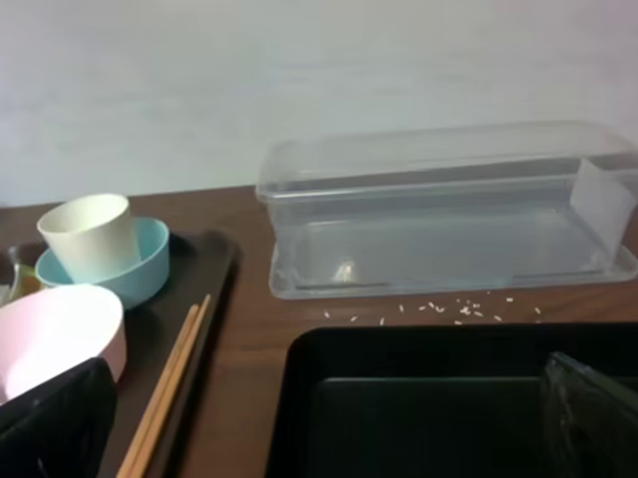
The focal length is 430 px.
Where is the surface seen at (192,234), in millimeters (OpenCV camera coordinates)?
(-149, -6, 507)

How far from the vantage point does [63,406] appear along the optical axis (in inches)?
3.06

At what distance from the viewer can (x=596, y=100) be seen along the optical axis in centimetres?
56.0

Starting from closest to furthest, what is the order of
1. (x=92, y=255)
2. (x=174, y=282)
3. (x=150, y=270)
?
(x=92, y=255) < (x=150, y=270) < (x=174, y=282)

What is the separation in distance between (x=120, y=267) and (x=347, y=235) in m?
0.226

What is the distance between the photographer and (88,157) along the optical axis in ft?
1.995

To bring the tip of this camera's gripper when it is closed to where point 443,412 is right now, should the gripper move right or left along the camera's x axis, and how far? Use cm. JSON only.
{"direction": "right", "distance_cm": 8.0}

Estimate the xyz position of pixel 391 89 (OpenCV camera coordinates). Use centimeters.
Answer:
(9.4, -19.4, 55.7)

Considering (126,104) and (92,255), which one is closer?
(92,255)

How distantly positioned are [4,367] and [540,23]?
0.642 metres

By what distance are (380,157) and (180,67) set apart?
0.951 ft

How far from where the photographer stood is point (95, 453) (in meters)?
0.089

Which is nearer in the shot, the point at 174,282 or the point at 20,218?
the point at 174,282

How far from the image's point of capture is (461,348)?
0.948 feet

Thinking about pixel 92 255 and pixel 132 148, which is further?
pixel 132 148

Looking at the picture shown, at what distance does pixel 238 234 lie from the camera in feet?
1.650

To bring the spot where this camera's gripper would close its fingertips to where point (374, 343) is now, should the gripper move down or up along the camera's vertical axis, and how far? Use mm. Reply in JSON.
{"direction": "down", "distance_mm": 37}

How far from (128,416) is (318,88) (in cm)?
43.1

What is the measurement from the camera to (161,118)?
579 millimetres

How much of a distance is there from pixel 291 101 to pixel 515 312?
37.8 centimetres

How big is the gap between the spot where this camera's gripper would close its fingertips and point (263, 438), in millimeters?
206

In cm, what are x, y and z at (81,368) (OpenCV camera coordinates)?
(-4.8, 2.6, 8.7)

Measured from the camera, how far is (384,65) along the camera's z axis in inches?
21.31

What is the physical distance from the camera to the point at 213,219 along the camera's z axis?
54.2cm

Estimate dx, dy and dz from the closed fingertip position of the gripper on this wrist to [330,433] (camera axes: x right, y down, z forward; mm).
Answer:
(8, 88, 177)

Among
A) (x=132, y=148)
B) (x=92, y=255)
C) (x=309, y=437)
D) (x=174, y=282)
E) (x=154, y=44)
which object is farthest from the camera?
(x=132, y=148)

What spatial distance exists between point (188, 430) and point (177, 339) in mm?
90
